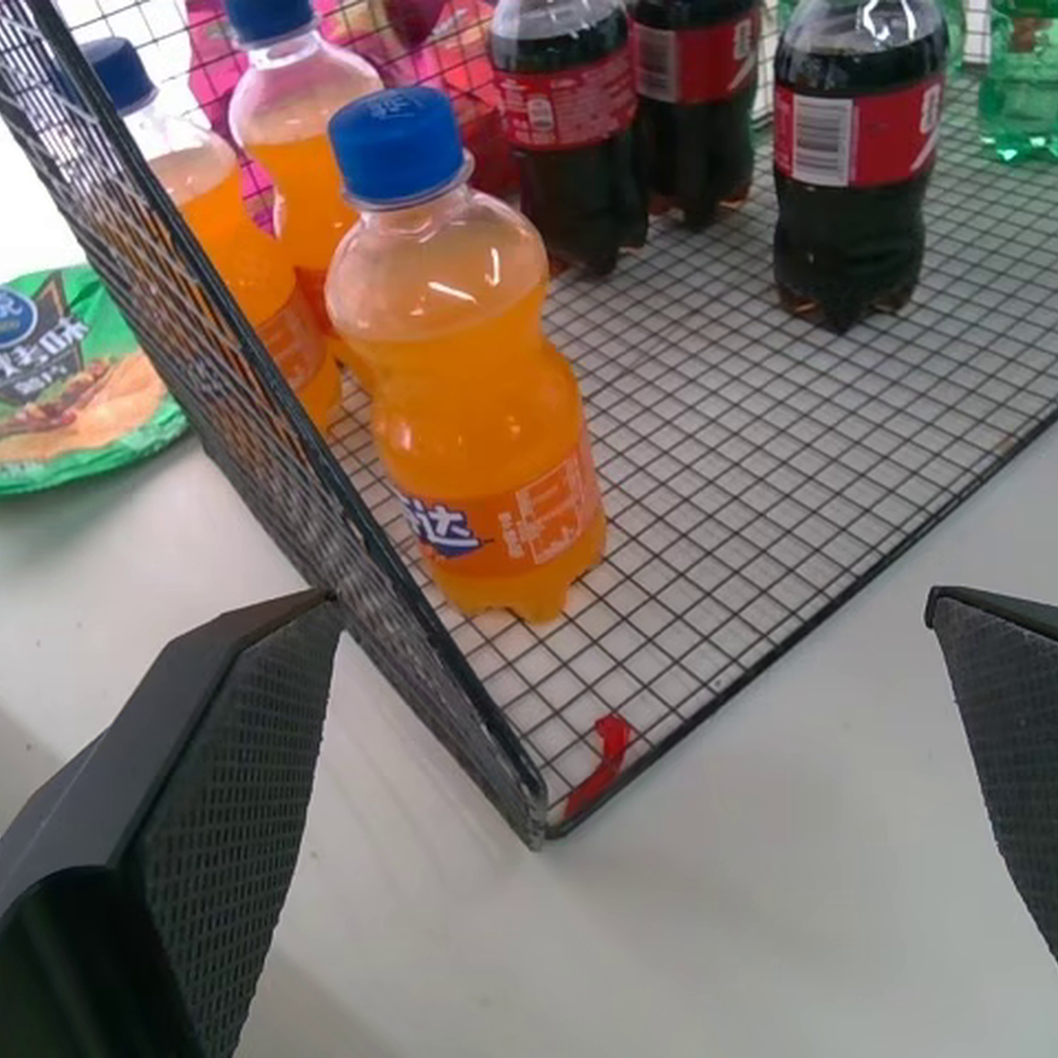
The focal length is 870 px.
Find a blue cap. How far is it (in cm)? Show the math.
Position in the image: (400, 148)
Edge pixels: (340, 165), (457, 126)
Apparent span = sqrt((457 - 340)**2 + (165 - 126)**2) = 123 px
True span ~ 2.7 cm
Distance from the camera = focal length * true span / apparent span = 870 * 2.7 / 123 = 19.1 cm
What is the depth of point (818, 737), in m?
0.237
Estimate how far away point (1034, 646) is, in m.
0.085
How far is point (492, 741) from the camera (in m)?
0.174
